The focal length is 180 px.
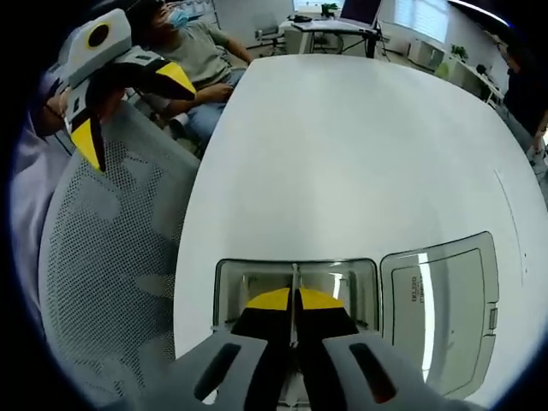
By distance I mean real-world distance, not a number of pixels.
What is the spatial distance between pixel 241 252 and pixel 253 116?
22.1 centimetres

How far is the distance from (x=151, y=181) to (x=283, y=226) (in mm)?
174

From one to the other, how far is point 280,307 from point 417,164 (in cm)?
24.7

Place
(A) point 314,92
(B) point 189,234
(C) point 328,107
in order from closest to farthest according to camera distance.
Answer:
(B) point 189,234 < (C) point 328,107 < (A) point 314,92

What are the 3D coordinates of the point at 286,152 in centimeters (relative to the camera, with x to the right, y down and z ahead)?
(-0.1, -7.2, 22.4)

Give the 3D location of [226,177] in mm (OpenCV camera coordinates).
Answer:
(-76, -39, 215)

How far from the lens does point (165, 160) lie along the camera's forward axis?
0.19 metres

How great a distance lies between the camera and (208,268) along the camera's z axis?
0.546 feet

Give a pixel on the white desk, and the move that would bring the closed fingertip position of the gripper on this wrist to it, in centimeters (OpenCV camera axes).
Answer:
(342, 154), offset (5.9, -12.5, 8.8)

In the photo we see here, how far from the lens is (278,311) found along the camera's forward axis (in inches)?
3.30

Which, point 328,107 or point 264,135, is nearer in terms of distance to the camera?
point 264,135

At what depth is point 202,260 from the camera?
17.0 cm

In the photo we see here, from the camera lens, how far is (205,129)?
66.1cm

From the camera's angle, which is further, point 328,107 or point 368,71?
point 368,71

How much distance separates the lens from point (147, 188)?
172 mm

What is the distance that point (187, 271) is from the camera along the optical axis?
166mm

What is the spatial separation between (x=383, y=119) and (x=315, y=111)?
117 mm

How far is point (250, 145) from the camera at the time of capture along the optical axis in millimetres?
237

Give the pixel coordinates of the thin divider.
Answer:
[294,282]
